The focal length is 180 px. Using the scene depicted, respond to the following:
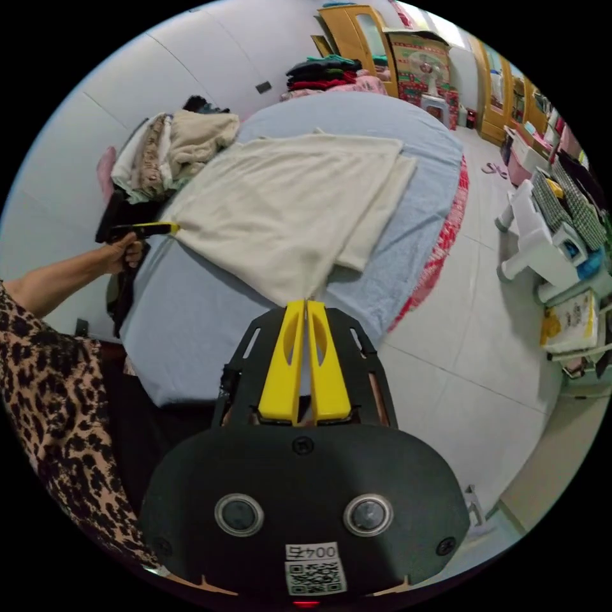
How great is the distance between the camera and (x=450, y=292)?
163 mm

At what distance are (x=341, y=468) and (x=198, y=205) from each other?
1.629 ft

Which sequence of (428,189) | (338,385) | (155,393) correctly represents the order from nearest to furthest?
1. (338,385)
2. (428,189)
3. (155,393)

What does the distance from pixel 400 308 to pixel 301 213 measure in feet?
0.632

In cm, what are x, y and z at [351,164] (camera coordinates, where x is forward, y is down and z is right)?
(23.8, -25.1, 7.8)

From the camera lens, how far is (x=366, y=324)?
0.180 meters

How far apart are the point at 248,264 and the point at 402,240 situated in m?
0.209

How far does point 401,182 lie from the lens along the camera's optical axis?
0.192 meters

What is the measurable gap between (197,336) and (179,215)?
35.7 centimetres

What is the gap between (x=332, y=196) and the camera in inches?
9.17

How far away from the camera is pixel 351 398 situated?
0.064 metres

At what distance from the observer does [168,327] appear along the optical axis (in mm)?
291

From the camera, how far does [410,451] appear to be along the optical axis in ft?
0.133

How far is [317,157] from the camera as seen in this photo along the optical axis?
27.2cm

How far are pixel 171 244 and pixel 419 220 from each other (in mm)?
543

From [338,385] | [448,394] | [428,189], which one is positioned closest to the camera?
[338,385]

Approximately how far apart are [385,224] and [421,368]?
0.560ft

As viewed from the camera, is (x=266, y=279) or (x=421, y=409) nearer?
(x=421, y=409)

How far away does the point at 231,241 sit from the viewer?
27.5 centimetres

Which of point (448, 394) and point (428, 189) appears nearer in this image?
point (448, 394)

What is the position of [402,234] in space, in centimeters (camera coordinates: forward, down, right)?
(18.6, -9.2, 11.7)

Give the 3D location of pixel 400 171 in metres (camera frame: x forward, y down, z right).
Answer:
(0.198, -0.211, 0.142)

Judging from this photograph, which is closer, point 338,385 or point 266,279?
point 338,385
